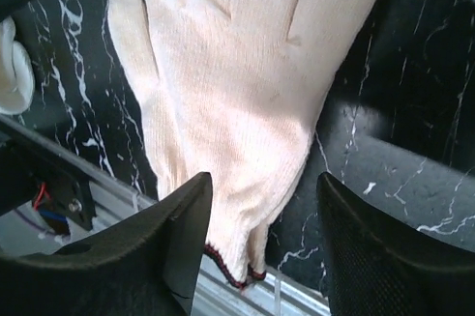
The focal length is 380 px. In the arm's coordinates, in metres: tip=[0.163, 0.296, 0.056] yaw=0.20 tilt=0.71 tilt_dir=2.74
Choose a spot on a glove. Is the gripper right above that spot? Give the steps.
Glove: at (232, 49)
Where the gripper would land: (300, 151)
Error right in the picture ≈ -0.038 m
Error up in the picture ≈ 0.039 m
Picture right, in the arm's axes = (cos(yaw), sin(yaw)) = (cos(0.20), sin(0.20)) = (0.980, 0.199)
Picture up, in the arm's axes = (-sin(yaw), cos(yaw)) = (-0.199, 0.980)
Move = error right · picture right + error up · picture up = -0.038 · (0.980, 0.199) + 0.039 · (-0.199, 0.980) = (-0.045, 0.031) m
Goal = tip + move = (0.163, 0.296) + (-0.045, 0.031) = (0.118, 0.327) m
Distance to move = √((-0.045)² + 0.031²) = 0.055 m
Lined up (within 0.02 m)? 0.055 ≥ 0.02, so no
